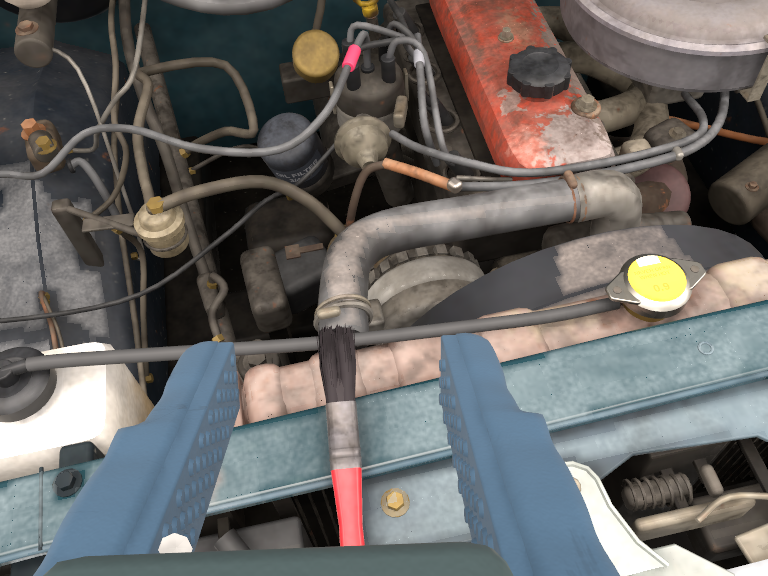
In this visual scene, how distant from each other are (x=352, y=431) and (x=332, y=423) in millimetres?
12

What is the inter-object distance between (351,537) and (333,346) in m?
0.108

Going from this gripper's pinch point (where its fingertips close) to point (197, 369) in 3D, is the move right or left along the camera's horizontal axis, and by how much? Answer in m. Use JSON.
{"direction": "left", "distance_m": 0.028}

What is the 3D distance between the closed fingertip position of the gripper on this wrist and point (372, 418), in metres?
0.279

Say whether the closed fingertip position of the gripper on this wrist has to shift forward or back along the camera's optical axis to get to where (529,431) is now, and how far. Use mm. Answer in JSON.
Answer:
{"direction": "back", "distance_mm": 44}

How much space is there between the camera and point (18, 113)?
0.916m

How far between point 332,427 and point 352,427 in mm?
11

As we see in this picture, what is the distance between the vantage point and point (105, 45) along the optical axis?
108.3 cm

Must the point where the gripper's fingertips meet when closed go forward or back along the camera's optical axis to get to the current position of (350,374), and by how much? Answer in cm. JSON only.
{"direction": "forward", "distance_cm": 26.2}

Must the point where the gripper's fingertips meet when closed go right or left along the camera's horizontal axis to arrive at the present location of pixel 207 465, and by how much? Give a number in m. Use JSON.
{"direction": "left", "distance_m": 0.021}

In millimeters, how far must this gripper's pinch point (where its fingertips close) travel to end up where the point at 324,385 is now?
263

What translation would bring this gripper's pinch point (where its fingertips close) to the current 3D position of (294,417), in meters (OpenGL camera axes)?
(-0.044, -0.059, -0.276)

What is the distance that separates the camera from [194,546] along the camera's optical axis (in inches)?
4.80

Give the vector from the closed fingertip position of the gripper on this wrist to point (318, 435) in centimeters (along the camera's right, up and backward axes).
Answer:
(-2.9, -6.9, -26.8)

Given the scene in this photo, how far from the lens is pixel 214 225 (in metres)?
1.238

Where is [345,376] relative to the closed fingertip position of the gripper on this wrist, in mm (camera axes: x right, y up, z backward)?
(-12, -33, -261)

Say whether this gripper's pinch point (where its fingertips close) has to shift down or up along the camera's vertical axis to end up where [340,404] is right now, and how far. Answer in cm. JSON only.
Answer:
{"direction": "down", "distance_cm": 4.8}

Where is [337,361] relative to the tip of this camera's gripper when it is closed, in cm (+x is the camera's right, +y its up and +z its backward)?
(-1.7, -2.4, -26.5)

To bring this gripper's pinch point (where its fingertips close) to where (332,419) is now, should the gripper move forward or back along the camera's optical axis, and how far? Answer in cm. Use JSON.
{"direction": "forward", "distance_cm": 25.2}

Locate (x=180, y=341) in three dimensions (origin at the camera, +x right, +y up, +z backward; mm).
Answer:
(-284, -75, -1019)
